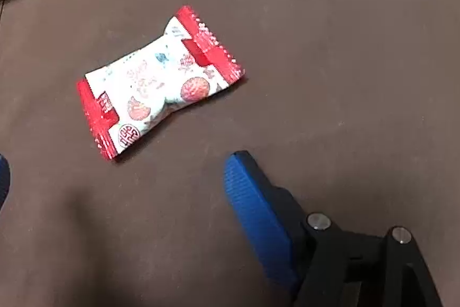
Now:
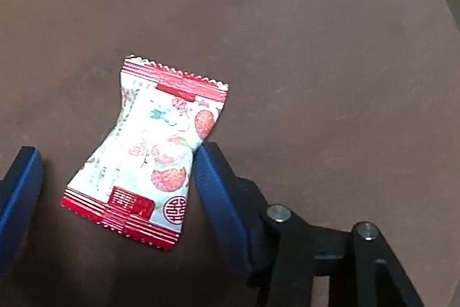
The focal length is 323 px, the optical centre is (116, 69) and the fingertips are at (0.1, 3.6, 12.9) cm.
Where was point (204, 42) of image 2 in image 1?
out of view
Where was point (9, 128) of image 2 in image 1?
[54, 96]
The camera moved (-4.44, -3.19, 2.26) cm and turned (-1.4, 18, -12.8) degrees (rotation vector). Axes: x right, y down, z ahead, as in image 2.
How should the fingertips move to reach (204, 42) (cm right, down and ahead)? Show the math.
Match in image 1: out of view, so can't triangulate
Estimated depth ~ 15.5 cm
Right of the camera ~ 4.4 cm
Down from the camera ~ -1.3 cm
Offset = (right, down, depth) - fingertips = (4.4, -1.3, 15.5) - (0.1, 3.6, 12.9) = (4.3, -4.9, 2.6) cm
Between the fingers? no
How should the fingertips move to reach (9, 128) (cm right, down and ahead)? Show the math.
Match in image 1: (54, 96)
Lens distortion: small
Without the rotation = (54, 96) rotated by (1.4, -18, 12.8) degrees = (-65, 62)
Shift in x = -65 - 9 = -74 px
Pixels from centre = -65 - 116 = -181 px
Depth = (focal length * move right - pixels from centre * move ahead) / shift = (323 * (-4.44) - (-181) * 2.26) / (-74) = (-1434.12 - (-409.06)) / (-74) = -1025.06 / (-74) = 13.9 cm
Right of the camera ~ -4.8 cm
Down from the camera ~ 2.7 cm
Offset = (right, down, depth) - fingertips = (-4.8, 2.7, 13.9) - (0.1, 3.6, 12.9) = (-4.9, -0.9, 1.0) cm
Between the fingers? maybe
